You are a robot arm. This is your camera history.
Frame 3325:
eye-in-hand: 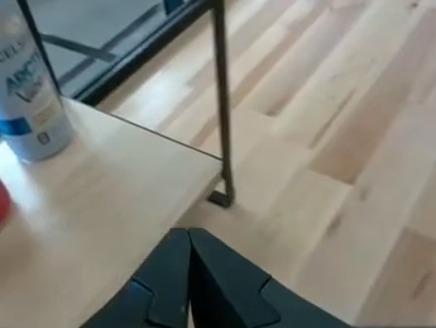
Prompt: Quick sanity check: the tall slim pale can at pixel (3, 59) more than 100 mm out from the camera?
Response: Yes

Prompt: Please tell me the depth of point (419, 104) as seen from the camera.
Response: Roughly 406 mm.

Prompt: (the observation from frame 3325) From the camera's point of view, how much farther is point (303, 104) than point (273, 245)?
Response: My estimate is 105 mm.

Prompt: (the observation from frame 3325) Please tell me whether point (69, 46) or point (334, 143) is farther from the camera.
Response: That's point (69, 46).

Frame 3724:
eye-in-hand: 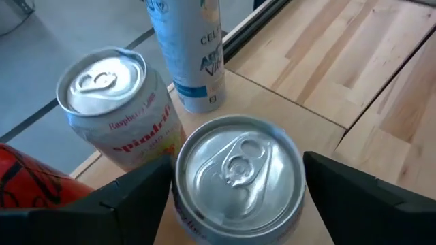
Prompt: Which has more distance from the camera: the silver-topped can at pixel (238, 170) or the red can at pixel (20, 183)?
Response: That would be the red can.

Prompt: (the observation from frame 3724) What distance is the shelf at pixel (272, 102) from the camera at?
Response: Around 263 mm.

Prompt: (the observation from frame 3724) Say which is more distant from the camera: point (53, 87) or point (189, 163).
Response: Point (53, 87) is more distant.

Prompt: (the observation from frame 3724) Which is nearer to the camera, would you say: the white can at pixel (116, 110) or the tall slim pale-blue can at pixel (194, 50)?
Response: The white can is closer.

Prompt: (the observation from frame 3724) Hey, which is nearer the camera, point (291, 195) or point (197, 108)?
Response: Closer: point (291, 195)

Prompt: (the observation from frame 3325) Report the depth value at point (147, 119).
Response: Approximately 428 mm.

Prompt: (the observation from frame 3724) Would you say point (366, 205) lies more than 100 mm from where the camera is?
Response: No

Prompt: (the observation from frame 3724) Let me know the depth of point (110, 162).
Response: Its depth is about 236 mm.

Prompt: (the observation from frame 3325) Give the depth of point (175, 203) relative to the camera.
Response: Looks like 291 mm.

